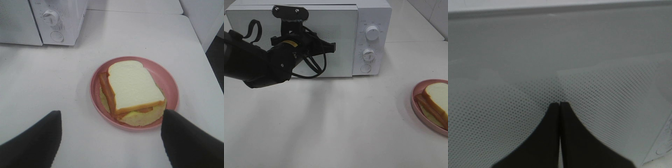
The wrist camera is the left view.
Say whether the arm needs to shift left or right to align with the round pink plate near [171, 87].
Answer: right
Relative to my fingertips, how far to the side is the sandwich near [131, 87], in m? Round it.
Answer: 0.05 metres right
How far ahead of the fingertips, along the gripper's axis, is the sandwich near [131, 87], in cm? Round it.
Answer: approximately 25 centimetres
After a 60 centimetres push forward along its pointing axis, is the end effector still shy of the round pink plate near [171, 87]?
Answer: no
